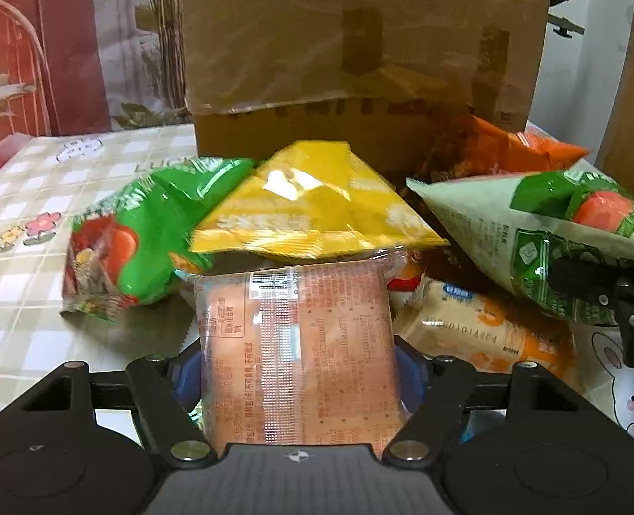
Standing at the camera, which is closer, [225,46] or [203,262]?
[203,262]

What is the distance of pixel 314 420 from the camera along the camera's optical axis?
4.65 inches

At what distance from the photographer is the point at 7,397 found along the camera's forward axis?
16.4cm

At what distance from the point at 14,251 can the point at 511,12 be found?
47.2cm

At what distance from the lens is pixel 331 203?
0.19 metres

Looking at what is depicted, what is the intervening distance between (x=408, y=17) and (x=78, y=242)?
260 mm

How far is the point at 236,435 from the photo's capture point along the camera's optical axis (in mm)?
115

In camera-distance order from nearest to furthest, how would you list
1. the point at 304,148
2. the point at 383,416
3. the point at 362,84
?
the point at 383,416 < the point at 304,148 < the point at 362,84

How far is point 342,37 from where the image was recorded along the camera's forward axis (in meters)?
0.22

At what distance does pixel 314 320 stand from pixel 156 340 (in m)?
0.13

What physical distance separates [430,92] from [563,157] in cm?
11.0

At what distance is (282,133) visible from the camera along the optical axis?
10.38 inches

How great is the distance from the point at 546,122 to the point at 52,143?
1.31 m

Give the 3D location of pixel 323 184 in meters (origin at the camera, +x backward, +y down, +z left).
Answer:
(-0.192, -0.038, -0.004)

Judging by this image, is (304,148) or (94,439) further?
(304,148)

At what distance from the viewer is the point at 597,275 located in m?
0.13

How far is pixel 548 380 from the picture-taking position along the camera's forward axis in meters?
0.08

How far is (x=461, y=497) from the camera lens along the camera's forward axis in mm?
46

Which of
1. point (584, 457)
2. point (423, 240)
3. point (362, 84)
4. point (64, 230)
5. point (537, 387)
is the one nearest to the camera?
point (584, 457)

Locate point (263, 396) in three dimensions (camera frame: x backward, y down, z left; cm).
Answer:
(-12.1, 4.8, 1.8)

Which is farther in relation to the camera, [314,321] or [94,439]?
[314,321]

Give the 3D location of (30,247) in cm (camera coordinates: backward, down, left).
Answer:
(-26.7, -0.9, 26.1)

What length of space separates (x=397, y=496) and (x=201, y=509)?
0.098 ft
